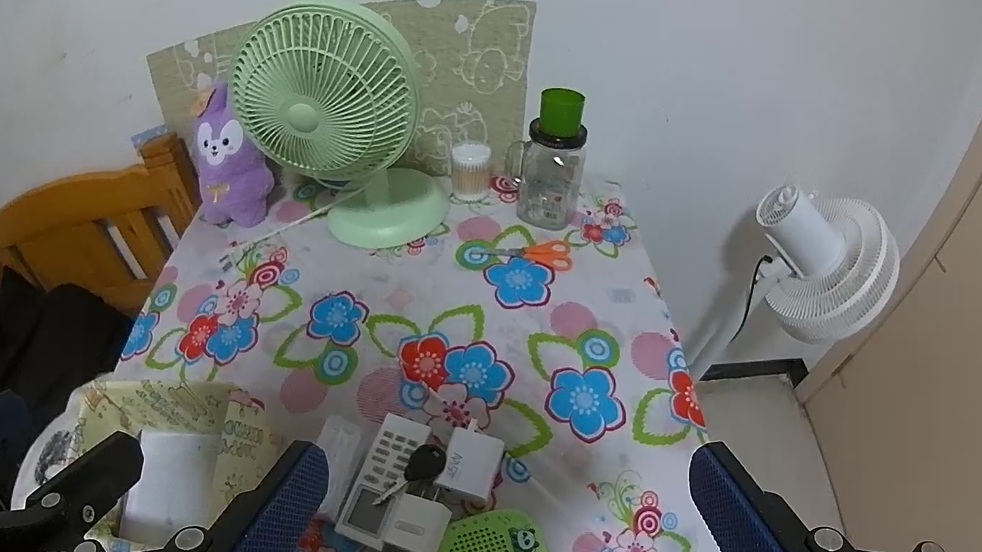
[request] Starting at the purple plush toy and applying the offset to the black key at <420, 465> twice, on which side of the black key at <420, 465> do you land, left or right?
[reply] right
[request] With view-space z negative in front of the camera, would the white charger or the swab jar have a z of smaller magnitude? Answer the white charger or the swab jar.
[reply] the white charger
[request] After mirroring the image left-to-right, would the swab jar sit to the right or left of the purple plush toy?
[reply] left
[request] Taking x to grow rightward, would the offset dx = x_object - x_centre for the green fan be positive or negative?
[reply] negative
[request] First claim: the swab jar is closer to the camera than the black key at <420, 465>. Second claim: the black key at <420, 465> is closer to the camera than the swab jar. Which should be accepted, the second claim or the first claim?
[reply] the second claim
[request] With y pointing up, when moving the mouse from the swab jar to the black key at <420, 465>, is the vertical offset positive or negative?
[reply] negative
